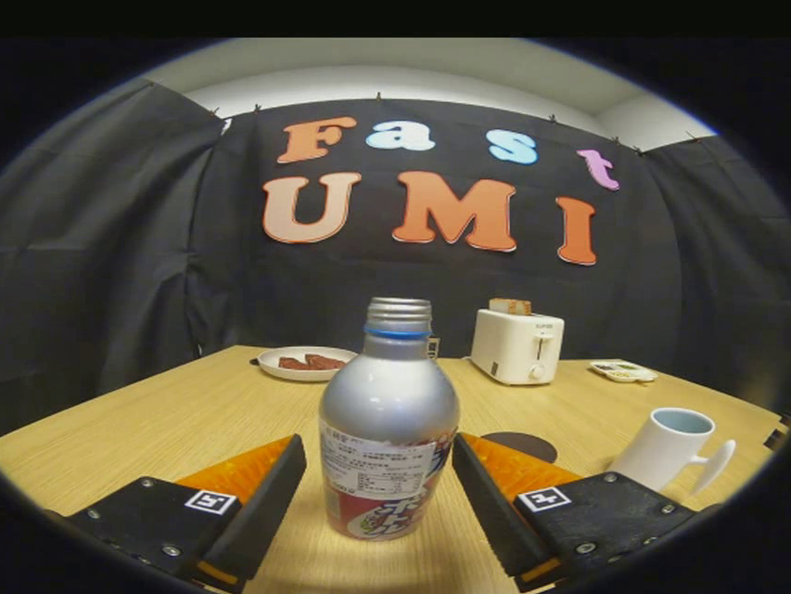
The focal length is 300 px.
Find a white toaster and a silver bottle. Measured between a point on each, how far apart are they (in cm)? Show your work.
White toaster: pixel (516, 346), depth ≈ 51.3 cm
Silver bottle: pixel (388, 424), depth ≈ 11.7 cm
Difference across the image ≈ 26.4 cm
Depth difference = 51.3 - 11.7 = 39.6 cm
Straight-line distance = √(difference across the image² + depth difference²) = √(26.4² + 39.6²) = 47.6 cm
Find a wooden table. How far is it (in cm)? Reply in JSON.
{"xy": [158, 424], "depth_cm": 30.7}
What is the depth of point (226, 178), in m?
0.848
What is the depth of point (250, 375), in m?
0.556
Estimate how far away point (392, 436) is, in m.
0.117
